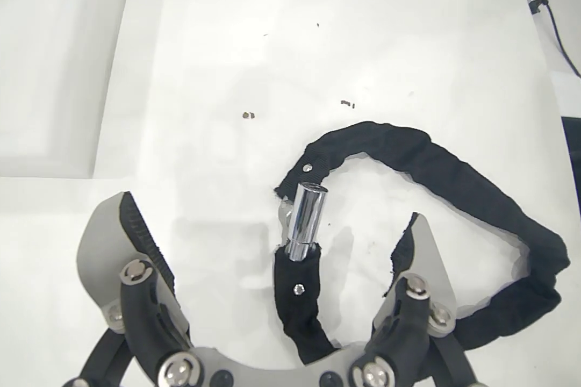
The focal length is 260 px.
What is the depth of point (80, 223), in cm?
18.2
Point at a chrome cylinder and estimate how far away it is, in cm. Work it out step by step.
Location: (304, 222)
Edges: (294, 260), (313, 183)
Size in pixels = sqrt((313 - 294)**2 + (260 - 183)**2) = 79 px
Actual size ~ 4.9 cm
Depth = focal length * actual size / size in pixels = 260 * 4.9 / 79 = 16.1 cm
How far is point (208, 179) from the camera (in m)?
0.193
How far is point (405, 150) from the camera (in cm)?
18.2
